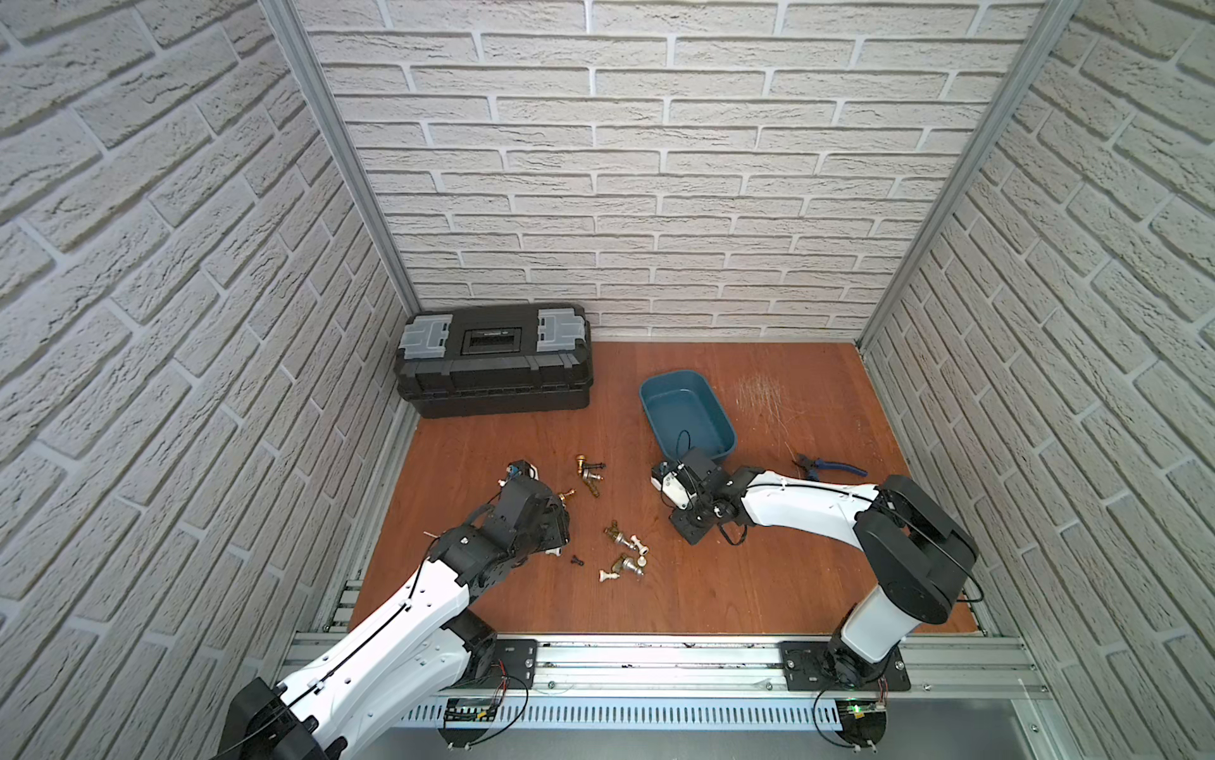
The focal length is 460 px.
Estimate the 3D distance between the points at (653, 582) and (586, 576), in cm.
12.4
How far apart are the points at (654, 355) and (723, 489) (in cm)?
58.2
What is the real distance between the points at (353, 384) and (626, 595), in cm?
68.1
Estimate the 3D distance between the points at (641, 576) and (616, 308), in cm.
65.7
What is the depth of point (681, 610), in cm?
81.6
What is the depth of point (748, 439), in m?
1.03
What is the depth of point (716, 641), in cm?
78.7
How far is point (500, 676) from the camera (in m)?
0.74
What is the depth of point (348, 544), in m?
0.93
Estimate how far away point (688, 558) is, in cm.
87.3
